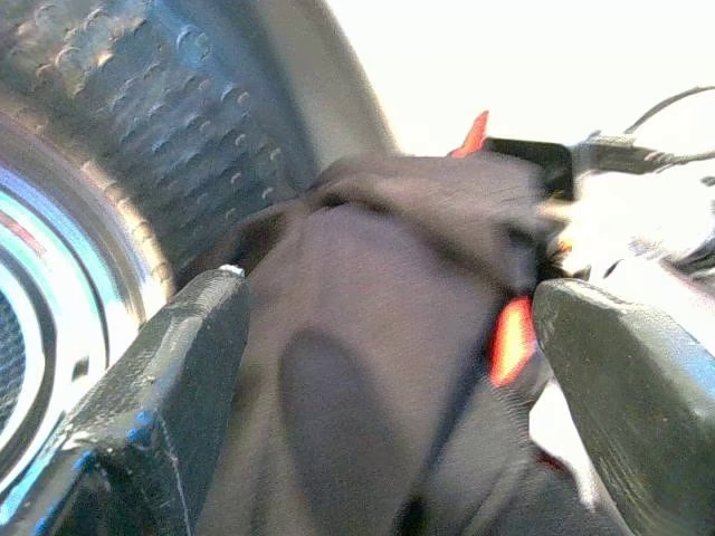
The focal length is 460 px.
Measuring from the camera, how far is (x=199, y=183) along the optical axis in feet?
1.518

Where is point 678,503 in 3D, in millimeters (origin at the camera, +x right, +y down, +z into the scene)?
(43, 32, 61)

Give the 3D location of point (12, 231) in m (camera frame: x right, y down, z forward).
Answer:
(-0.388, -0.037, 0.500)

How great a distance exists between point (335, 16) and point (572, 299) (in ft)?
0.932

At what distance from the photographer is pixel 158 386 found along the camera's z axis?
0.199ft

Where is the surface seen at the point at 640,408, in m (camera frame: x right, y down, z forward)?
(0.041, 0.021, 0.066)

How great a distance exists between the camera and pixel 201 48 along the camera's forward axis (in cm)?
37.4

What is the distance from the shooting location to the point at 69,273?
526 mm

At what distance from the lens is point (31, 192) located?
1.600 ft

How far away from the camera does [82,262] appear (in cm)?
52.8

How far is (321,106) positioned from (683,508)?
1.065 ft

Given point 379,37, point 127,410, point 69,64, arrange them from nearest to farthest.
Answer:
point 127,410 → point 379,37 → point 69,64

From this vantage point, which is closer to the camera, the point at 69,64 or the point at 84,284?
the point at 69,64

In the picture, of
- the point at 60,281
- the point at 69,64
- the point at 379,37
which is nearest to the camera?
the point at 379,37

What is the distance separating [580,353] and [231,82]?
37.0 centimetres

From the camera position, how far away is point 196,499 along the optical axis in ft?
0.229

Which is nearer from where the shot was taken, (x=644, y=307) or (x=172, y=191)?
(x=644, y=307)

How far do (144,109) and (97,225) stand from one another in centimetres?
16.9

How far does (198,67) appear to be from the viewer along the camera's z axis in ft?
1.262

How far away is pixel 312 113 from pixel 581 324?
11.88 inches

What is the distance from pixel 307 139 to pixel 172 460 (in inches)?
12.80

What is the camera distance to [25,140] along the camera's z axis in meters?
0.451
